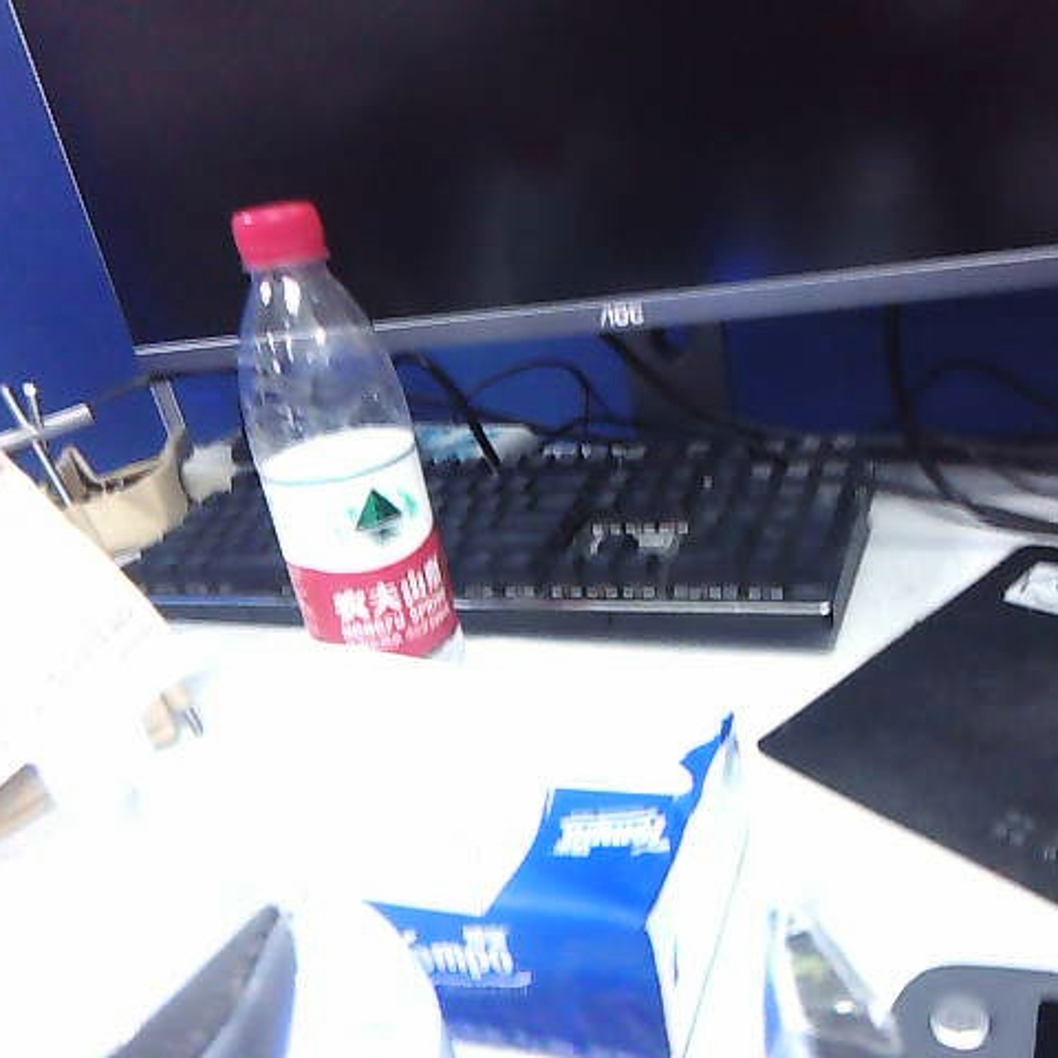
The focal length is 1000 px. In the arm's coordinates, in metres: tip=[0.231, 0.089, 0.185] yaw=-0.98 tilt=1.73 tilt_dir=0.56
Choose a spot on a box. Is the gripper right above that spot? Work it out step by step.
Box: at (589, 882)
Going straight down, the gripper lands: below the image
Gap right in the image ≈ -0.021 m
Gap up in the image ≈ 0.136 m
Image right, in the arm's axes = (cos(yaw), sin(yaw)) = (cos(-0.98), sin(-0.98)) = (0.557, -0.830)
Image up, in the arm's axes = (-sin(yaw), cos(yaw)) = (0.830, 0.557)
Move = gap right · image right + gap up · image up = -0.021 · (0.557, -0.830) + 0.136 · (0.830, 0.557) = (0.101, 0.093) m
Target = tip + move = (0.231, 0.089) + (0.101, 0.093) = (0.332, 0.182) m
Length of the move = √(0.101² + 0.093²) = 0.137 m
Lined up (within 0.02 m)? 0.137 ≥ 0.02, so no
